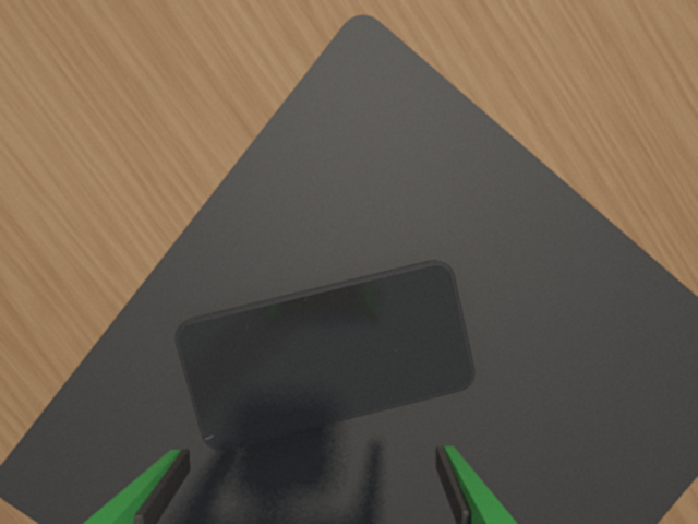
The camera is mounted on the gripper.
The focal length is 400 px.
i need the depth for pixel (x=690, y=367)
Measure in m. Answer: 0.214 metres
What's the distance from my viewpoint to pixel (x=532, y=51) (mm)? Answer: 197 millimetres
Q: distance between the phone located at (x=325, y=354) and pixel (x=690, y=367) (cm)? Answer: 19.7 centimetres
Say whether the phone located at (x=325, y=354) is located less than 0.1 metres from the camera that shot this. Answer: No
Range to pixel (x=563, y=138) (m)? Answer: 0.201 metres
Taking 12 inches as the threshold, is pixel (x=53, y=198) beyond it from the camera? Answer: No
